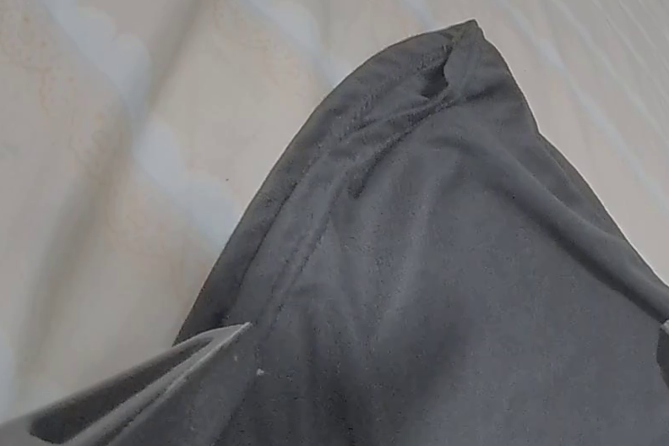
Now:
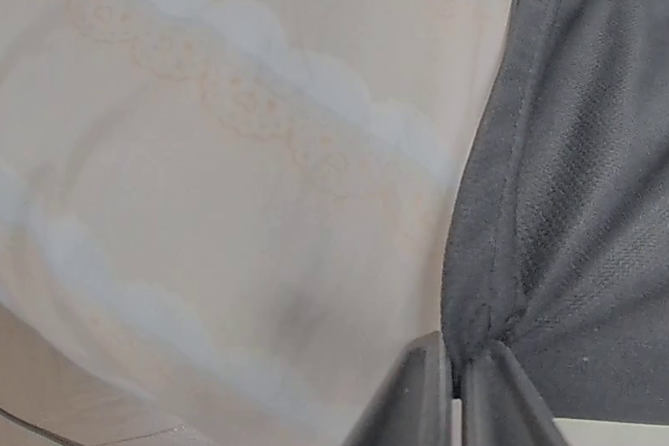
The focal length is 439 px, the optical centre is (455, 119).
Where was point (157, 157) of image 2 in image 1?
out of view
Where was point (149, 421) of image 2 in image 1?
out of view
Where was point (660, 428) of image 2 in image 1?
out of view
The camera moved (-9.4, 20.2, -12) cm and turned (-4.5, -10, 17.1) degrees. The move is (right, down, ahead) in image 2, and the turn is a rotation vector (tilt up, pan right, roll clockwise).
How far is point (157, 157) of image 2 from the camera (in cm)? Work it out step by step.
Same point in image 1: out of view, so can't triangulate
Estimated depth ≈ 9.7 cm
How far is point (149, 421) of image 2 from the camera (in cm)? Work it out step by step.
Same point in image 1: out of view, so can't triangulate
Estimated depth ≈ 34.4 cm
